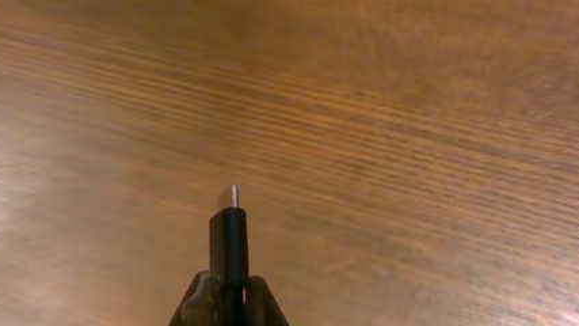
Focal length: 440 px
How far are the spot at pixel (48, 212) and the spot at pixel (368, 160) from each other? Give it in centimeters. Reply in plain English.
Answer:
Somewhere around 12.8 cm.
How far are the spot at pixel (574, 8) and the spot at pixel (471, 143) from each other? Give it in centimeters. Reply in plain English.
Answer:
Somewhere around 4.8 cm.
How far are the spot at pixel (160, 270) and the spot at pixel (202, 292) from each other? Give it in centimeters. Reply in plain English.
Answer:
Somewhere around 9.3 cm.
Please tell me whether the spot at pixel (202, 292) or the spot at pixel (243, 174) is farther from the camera. Reply in plain English.
Answer:
The spot at pixel (243, 174) is farther.
